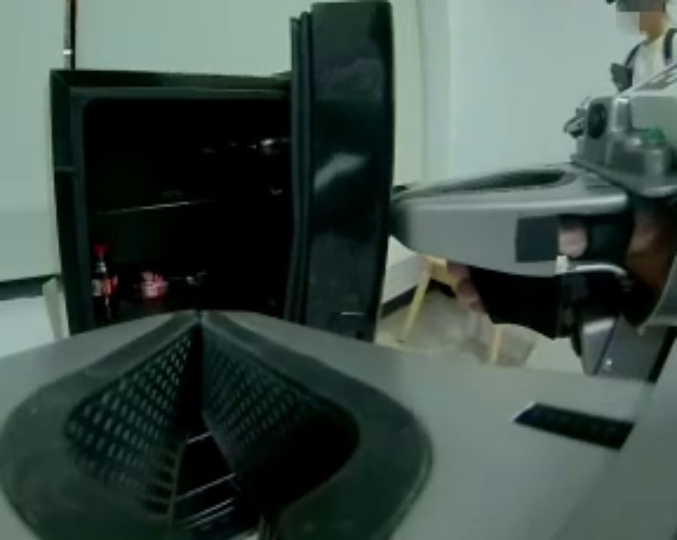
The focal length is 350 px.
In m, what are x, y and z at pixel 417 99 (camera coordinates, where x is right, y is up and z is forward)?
(0.451, 0.830, 1.776)

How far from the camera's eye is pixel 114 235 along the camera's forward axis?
1.883 feet

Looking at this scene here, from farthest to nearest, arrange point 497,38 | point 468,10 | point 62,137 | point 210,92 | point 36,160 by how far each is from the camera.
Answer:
point 497,38 → point 468,10 → point 36,160 → point 210,92 → point 62,137

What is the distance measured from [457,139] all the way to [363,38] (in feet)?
6.265

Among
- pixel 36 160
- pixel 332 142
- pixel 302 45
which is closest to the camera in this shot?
pixel 302 45

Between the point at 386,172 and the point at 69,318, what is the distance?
1.230ft

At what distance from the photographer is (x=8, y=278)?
0.748 metres

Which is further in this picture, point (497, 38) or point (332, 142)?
point (497, 38)

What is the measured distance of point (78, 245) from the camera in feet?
1.026

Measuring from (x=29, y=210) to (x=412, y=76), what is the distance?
70.71 inches

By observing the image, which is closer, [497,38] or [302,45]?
[302,45]

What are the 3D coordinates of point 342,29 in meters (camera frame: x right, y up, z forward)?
(0.009, 0.104, 0.139)

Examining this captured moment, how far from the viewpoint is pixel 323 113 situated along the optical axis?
158 mm

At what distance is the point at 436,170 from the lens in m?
1.907

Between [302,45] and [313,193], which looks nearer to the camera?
[302,45]

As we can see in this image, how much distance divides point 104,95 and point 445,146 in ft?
5.959

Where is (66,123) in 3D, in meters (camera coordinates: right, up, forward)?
(-0.257, 0.130, 0.253)

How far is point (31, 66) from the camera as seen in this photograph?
565 millimetres

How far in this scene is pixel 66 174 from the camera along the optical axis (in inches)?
10.80

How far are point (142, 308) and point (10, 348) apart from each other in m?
0.499

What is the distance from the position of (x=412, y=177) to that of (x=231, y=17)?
1.238 m

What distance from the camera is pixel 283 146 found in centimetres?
51.4

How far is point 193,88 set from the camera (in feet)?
1.030
